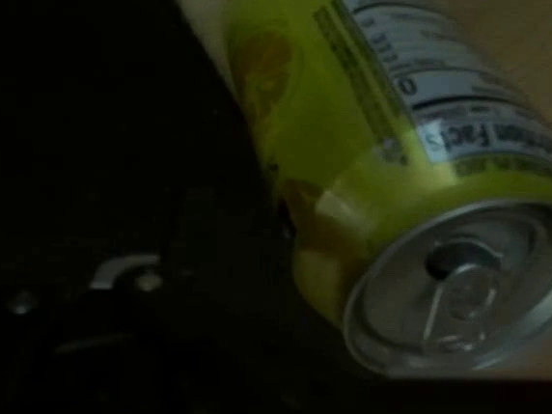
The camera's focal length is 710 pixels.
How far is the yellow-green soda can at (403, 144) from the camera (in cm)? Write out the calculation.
True span ≈ 5.6 cm
Opposite edges: (293, 237), (494, 69)
Span in the image = √((494 - 293)² + (237 - 69)²) = 262 px
Distance from the camera = focal length × true span / span in the image = 710 × 5.6 / 262 = 15.2 cm
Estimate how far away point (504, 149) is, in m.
0.134
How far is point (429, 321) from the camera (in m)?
0.147
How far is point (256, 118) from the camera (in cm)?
17.9
